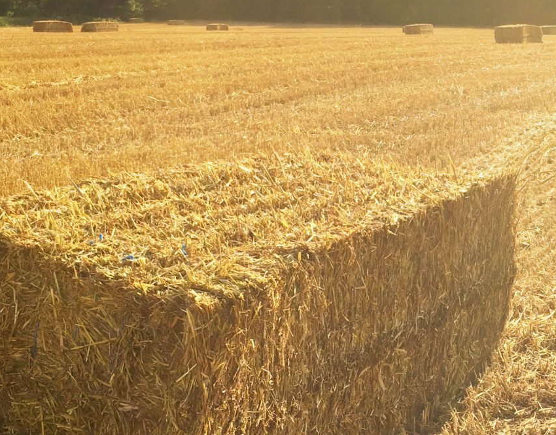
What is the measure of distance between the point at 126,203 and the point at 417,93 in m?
15.1

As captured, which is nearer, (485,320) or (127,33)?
(485,320)

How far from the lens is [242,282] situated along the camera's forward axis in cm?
394

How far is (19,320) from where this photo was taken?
4.16m

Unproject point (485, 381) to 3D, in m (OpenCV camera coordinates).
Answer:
(1.41, 1.11, 5.78)

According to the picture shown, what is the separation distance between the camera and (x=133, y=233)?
4.42 metres

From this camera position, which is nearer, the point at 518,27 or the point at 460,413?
the point at 460,413

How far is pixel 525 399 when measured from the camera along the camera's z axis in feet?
18.2

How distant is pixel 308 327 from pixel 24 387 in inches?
54.8

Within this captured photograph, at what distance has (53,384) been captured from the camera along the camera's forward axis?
4063mm

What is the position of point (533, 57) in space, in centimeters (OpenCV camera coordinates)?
(966, -606, 3158)

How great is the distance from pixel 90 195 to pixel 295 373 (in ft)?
5.29

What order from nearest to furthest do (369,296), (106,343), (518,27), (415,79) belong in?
(106,343)
(369,296)
(415,79)
(518,27)

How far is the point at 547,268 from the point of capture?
8039mm

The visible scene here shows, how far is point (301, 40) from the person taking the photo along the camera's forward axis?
130 feet

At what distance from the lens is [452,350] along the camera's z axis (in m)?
5.79

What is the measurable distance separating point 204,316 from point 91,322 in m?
0.52

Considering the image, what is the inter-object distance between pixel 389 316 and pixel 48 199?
6.82 ft

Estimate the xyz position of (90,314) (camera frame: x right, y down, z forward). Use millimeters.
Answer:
(-806, 419, 3826)

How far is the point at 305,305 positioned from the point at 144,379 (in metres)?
1.01

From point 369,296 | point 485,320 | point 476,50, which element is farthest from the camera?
point 476,50

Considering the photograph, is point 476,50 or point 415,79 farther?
point 476,50

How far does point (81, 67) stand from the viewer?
2347 cm
